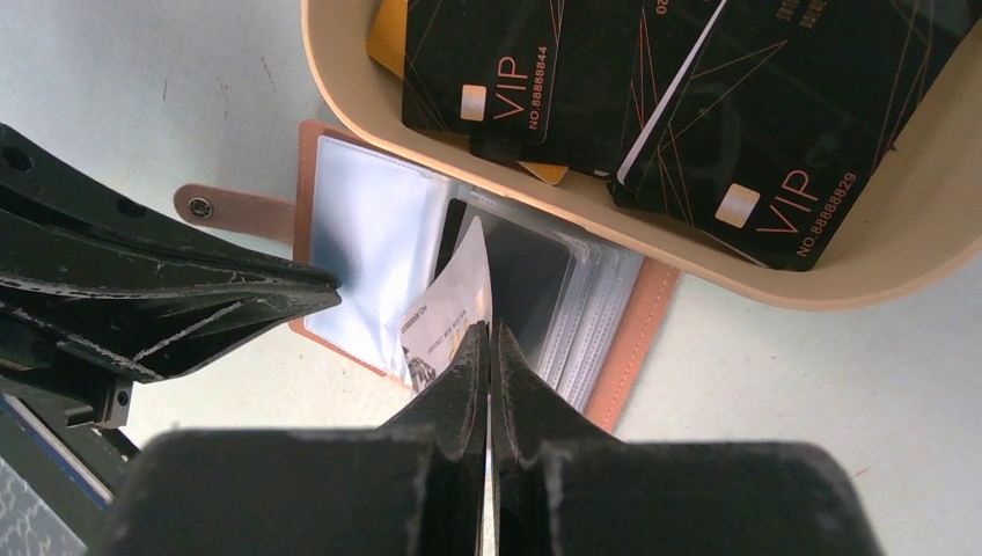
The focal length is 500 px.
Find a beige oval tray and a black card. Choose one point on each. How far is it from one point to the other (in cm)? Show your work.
Beige oval tray: at (908, 236), depth ≈ 12.4 cm
Black card: at (813, 72), depth ≈ 12.9 cm
Gap across the image ≈ 4.8 cm
Depth gap = 12.9 - 12.4 = 0.5 cm
Total distance = sqrt(gap across the image^2 + depth gap^2) = sqrt(4.8^2 + 0.5^2) = 4.8 cm
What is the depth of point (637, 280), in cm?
17.4
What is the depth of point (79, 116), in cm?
27.0
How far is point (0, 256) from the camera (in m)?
0.139
